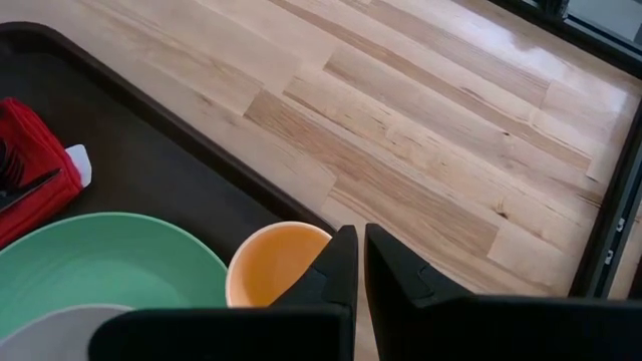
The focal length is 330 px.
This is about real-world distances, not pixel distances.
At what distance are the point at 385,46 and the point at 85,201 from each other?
351 mm

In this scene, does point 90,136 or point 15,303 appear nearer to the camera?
point 15,303

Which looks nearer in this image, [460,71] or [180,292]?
[180,292]

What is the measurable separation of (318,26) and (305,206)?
20.6cm

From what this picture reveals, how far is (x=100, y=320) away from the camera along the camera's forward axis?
11.00 inches

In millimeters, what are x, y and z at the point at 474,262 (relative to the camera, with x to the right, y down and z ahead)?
(148, 81, 323)

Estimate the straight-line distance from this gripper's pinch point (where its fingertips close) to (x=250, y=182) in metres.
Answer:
0.230

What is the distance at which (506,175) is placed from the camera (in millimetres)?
344

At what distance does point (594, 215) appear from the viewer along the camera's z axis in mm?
340

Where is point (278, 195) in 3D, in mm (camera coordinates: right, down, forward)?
(-47, 14, 320)

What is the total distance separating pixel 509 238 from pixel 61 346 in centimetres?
41.5

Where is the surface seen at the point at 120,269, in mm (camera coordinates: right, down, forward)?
(-185, 79, 290)

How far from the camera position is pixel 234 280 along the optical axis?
0.192 meters

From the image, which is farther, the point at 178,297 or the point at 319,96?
the point at 319,96

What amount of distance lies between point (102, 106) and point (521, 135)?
0.446 metres

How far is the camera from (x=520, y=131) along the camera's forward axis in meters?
0.355

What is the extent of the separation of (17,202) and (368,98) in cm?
35.0

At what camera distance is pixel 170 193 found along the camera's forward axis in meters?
0.319

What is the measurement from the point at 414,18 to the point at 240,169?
26.5 cm

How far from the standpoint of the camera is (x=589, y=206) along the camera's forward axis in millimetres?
342

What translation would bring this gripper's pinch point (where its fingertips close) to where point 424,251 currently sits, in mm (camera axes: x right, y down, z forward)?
(87, 51, 214)

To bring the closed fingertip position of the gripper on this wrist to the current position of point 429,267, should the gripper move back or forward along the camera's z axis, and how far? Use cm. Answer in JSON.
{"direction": "back", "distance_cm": 3.7}

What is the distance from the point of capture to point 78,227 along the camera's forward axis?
0.291m

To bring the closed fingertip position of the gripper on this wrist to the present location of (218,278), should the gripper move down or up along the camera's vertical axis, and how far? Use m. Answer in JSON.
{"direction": "down", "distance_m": 0.066}

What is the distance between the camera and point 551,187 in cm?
34.4
